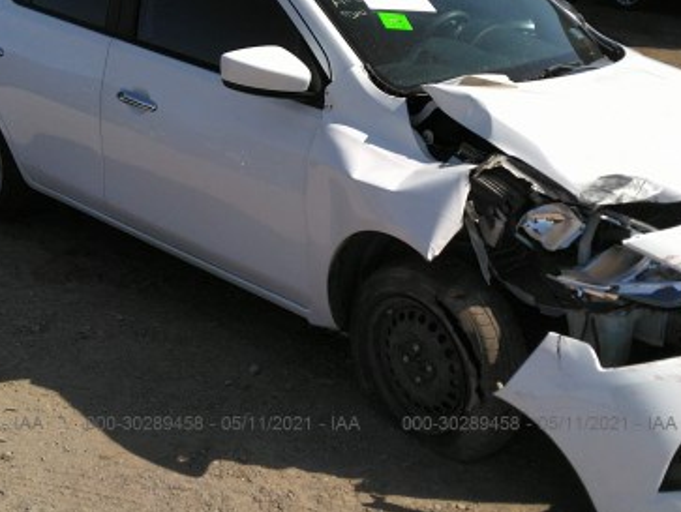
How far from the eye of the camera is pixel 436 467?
3.30 metres

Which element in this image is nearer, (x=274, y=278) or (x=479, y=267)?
(x=479, y=267)

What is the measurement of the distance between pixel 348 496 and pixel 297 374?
82 cm

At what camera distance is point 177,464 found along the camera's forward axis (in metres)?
3.37

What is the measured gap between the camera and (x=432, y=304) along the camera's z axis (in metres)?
3.09

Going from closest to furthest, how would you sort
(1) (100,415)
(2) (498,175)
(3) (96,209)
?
(2) (498,175), (1) (100,415), (3) (96,209)

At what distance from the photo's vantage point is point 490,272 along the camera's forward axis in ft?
9.91

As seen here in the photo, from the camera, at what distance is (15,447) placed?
11.4ft

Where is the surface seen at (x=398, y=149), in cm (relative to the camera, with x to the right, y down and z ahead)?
(20, -36, 323)

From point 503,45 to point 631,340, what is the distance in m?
1.50

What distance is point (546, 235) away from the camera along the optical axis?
2.92 metres

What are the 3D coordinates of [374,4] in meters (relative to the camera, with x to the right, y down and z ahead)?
(0.13, -0.96, 3.67)

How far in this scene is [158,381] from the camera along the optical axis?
3871 mm

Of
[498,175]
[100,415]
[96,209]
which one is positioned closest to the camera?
[498,175]

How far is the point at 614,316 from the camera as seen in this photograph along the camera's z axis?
9.16 ft

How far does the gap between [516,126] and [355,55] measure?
69cm

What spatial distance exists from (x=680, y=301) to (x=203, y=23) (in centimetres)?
219

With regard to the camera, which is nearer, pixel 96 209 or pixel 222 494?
pixel 222 494

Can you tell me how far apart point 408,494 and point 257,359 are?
1091mm

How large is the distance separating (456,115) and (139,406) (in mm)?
1617

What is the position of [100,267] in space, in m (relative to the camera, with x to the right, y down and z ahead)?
(-1.19, 0.05, 4.89)

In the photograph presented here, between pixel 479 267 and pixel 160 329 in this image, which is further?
pixel 160 329

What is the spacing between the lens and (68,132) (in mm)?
4449
